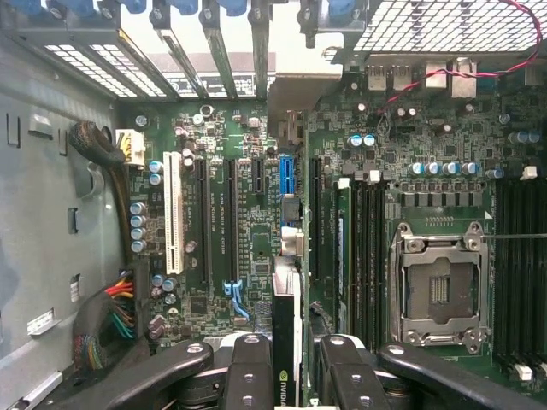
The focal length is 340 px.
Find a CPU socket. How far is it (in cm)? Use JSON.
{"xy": [438, 271], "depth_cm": 25.2}
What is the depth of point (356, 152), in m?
0.249
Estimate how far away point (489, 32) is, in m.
0.185
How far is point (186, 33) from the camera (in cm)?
14.6
